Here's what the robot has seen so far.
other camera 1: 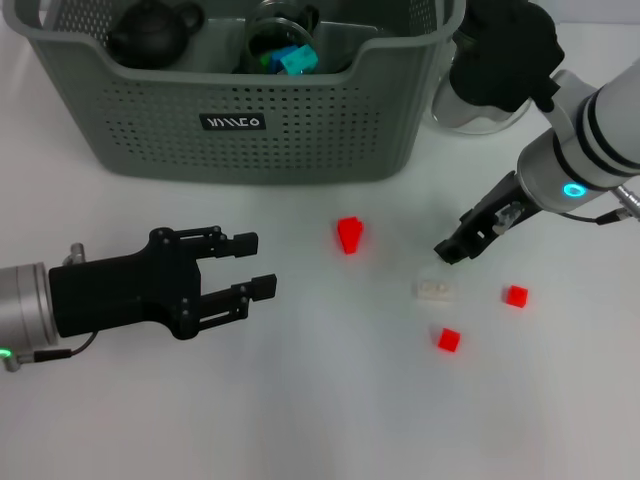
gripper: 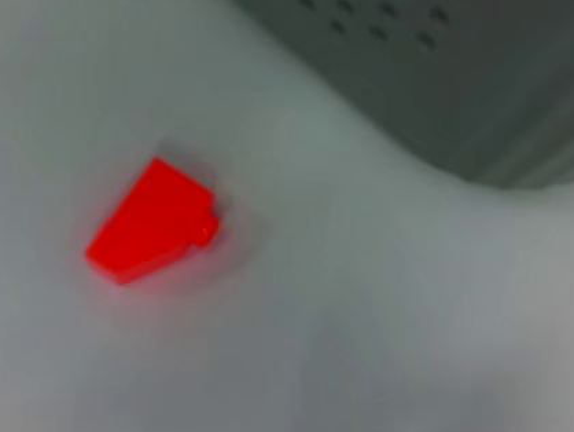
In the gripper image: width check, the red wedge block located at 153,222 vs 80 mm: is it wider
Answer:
no
